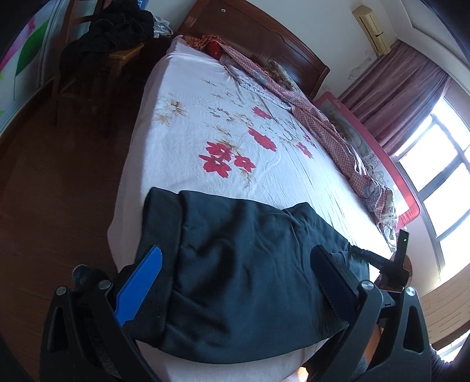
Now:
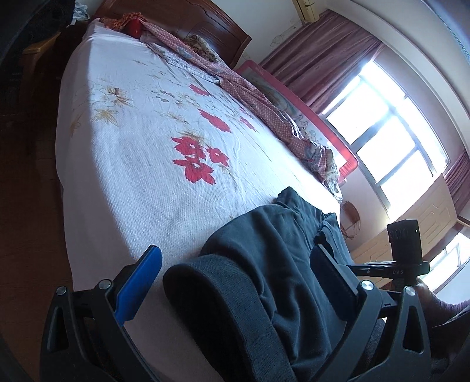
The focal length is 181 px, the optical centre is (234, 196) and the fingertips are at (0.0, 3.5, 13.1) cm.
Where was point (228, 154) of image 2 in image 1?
[257, 164]
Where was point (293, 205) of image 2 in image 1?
[302, 217]
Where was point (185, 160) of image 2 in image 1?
[209, 157]
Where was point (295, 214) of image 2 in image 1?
[296, 223]
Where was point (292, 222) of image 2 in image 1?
[287, 227]
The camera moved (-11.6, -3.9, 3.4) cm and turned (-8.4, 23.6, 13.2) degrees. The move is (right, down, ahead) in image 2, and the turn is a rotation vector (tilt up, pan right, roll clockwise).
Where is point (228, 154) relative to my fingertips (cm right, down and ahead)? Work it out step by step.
Same point in image 1: (257, 164)
Lens distortion: small
Corrected for the turn = (257, 164) rotated by (8.4, -23.6, -13.2) degrees = (169, 138)
Parallax in x = 169 - 228 = -59 px
Pixels from centre = 169 - 234 = -65 px
Depth = (focal length * move right - pixels from centre * move ahead) / parallax = (181 * (-11.6) - (-65) * 3.4) / (-59) = (-2099.6 - (-221)) / (-59) = -1878.6 / (-59) = 31.8 cm
Right of the camera ~ -1.1 cm
Down from the camera ~ -7.6 cm
From the fingertips = (right, down, depth) - fingertips = (-1.1, -7.6, 31.8) - (0.0, 3.5, 13.1) = (-1.1, -11.1, 18.7) cm
If I closed now, would that point be between the fingertips? no
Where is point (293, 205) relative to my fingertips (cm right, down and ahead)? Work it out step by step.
Same point in image 1: (302, 217)
Lens distortion: small
Corrected for the turn = (302, 217) rotated by (8.4, -23.6, -13.2) degrees = (225, 183)
Parallax in x = 225 - 293 = -68 px
Pixels from centre = 225 - 234 = -9 px
Depth = (focal length * move right - pixels from centre * move ahead) / parallax = (181 * (-11.6) - (-9) * 3.4) / (-68) = (-2099.6 - (-30.6)) / (-68) = -2069 / (-68) = 30.4 cm
Right of the camera ~ 10.4 cm
Down from the camera ~ 1.5 cm
From the fingertips = (right, down, depth) - fingertips = (10.4, 1.5, 30.4) - (0.0, 3.5, 13.1) = (10.4, -2.0, 17.3) cm
If I closed now, would that point be between the fingertips? no
